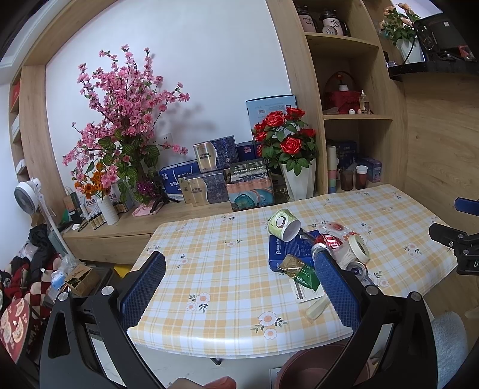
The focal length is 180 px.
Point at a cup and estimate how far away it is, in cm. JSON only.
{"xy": [283, 225], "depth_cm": 46.8}
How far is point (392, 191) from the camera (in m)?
0.662
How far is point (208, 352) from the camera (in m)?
0.286
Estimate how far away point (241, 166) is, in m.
0.930
